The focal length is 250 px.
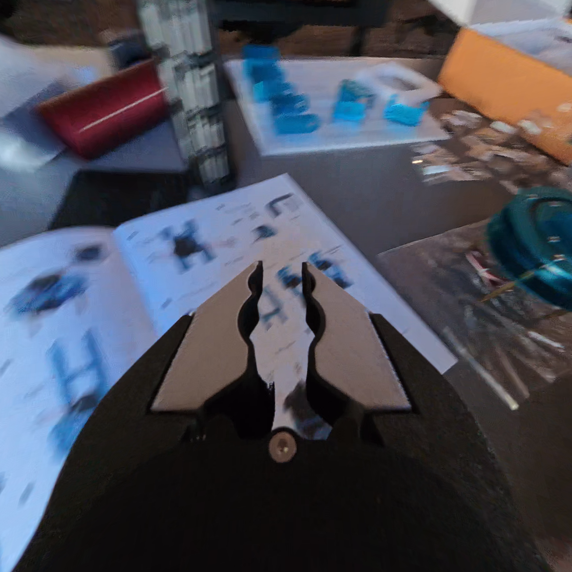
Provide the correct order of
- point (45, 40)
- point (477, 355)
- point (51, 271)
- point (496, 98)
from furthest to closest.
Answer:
point (45, 40), point (496, 98), point (477, 355), point (51, 271)

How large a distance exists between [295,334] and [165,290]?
12.5cm

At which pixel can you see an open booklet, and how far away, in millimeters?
(215,248), 254 millimeters

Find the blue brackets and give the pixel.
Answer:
[294,109]

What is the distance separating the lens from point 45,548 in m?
0.041

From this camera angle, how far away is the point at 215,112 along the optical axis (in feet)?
0.739

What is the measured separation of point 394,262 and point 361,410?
23.6 centimetres

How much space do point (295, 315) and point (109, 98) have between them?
32.1 cm

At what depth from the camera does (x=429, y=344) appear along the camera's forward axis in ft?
0.742

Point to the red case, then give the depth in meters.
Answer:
(104, 106), 0.277 meters

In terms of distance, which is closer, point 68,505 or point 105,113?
point 68,505

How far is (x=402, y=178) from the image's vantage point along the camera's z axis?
343 mm

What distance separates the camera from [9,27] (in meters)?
2.053

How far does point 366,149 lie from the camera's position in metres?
0.370

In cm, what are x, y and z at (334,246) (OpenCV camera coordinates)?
(5.4, -4.2, 27.3)

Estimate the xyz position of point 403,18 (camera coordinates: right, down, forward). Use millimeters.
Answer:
(1496, -3406, 3171)

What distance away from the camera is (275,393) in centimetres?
19.2

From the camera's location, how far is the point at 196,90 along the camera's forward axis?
204 millimetres

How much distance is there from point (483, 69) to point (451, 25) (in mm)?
3916

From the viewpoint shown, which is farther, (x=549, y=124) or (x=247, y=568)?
(x=549, y=124)
